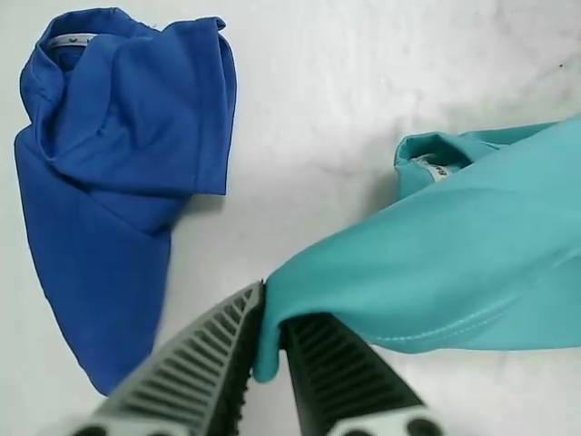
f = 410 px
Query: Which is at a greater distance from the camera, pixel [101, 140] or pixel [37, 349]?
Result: Pixel [37, 349].
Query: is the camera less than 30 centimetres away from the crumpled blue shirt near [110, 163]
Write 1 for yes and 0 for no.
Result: 1
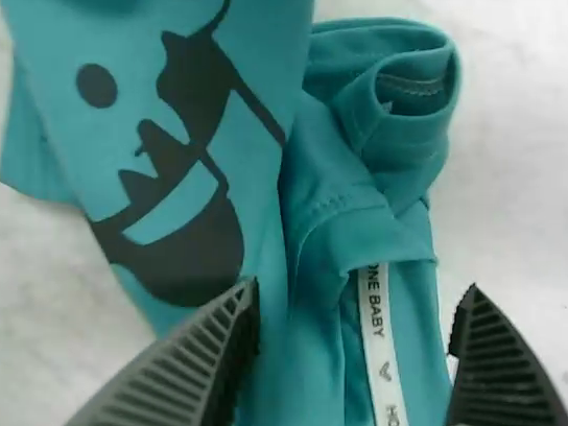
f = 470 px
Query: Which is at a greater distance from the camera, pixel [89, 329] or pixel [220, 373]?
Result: Pixel [89, 329].
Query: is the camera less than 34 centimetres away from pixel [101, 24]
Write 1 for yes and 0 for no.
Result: 1
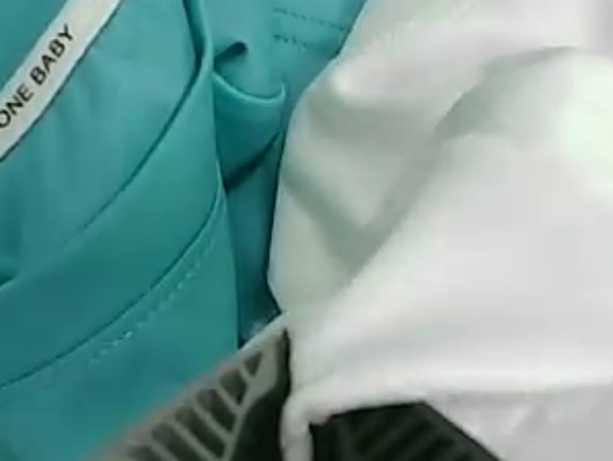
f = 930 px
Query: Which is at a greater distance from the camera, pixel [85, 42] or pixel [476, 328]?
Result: Pixel [85, 42].
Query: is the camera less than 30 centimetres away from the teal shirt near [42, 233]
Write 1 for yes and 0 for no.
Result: 1
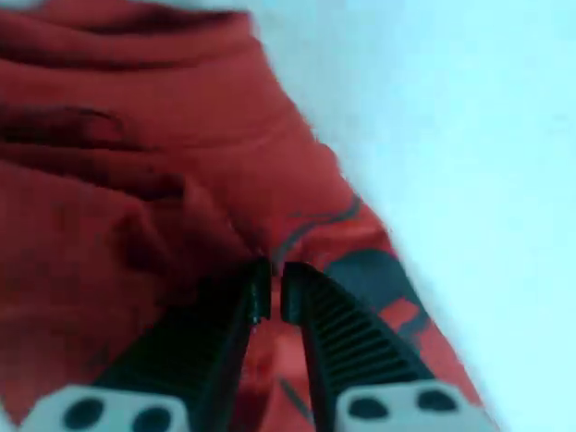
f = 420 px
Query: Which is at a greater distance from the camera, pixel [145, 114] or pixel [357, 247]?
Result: Pixel [357, 247].
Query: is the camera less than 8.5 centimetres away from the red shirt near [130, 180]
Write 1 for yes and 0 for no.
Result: 0
